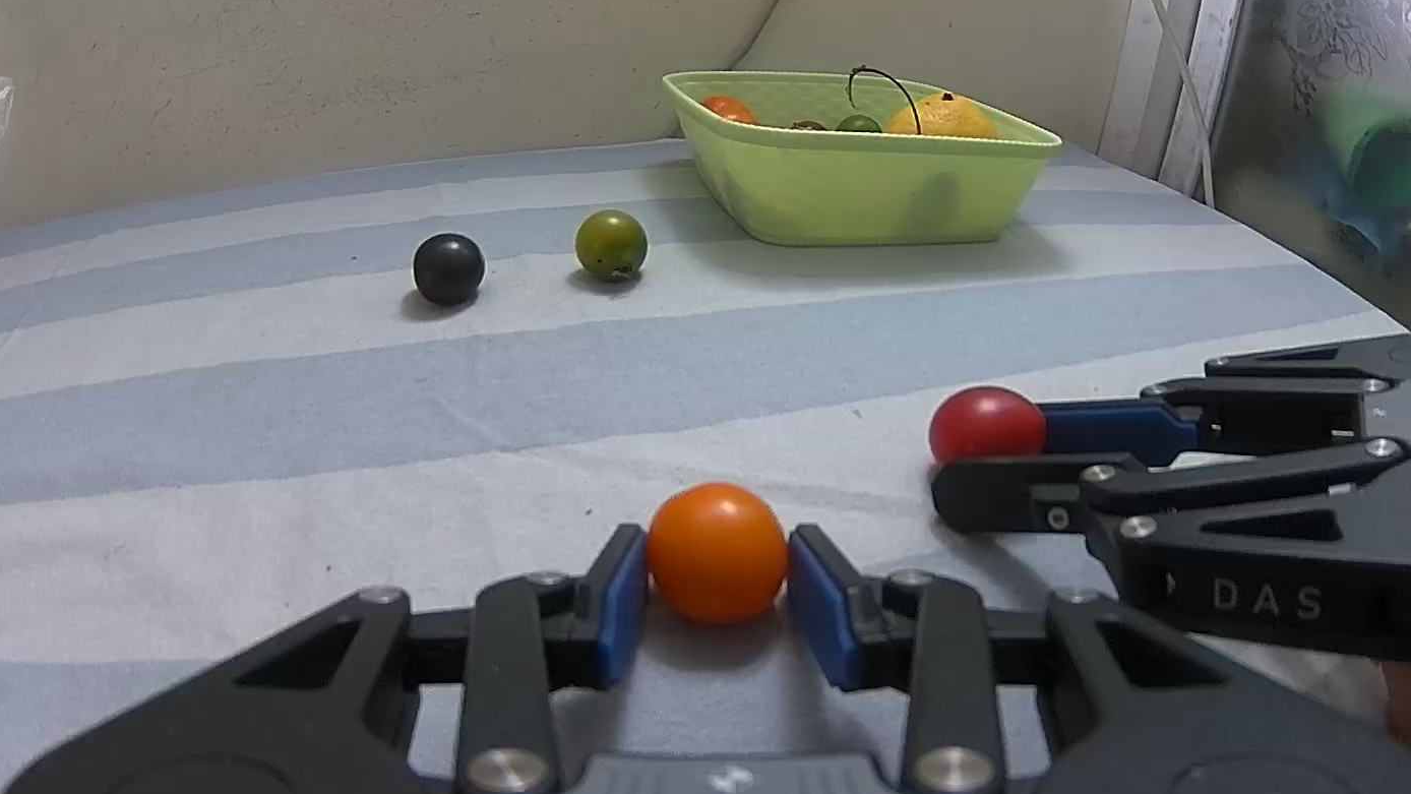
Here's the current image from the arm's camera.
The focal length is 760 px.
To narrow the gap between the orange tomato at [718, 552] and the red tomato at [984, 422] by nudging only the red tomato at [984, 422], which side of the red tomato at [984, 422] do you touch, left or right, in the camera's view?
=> Right
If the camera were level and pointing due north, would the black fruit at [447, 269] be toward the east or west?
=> West
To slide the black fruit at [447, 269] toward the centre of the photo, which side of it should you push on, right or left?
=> Left
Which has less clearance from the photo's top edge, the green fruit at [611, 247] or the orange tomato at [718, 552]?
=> The green fruit
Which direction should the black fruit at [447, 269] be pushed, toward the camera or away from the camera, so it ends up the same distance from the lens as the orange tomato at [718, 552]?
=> Toward the camera
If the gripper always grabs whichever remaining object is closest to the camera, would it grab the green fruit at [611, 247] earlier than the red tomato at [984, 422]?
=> No
